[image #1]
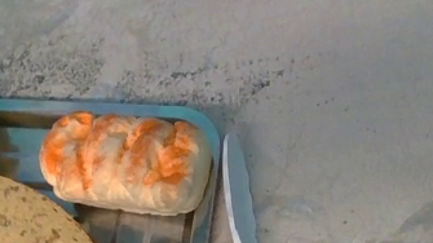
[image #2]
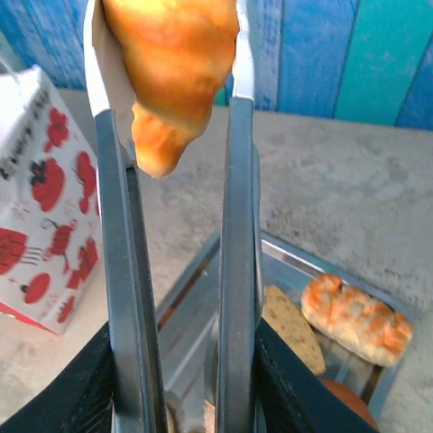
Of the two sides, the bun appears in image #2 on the right.
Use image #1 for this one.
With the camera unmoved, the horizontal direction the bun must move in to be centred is right.
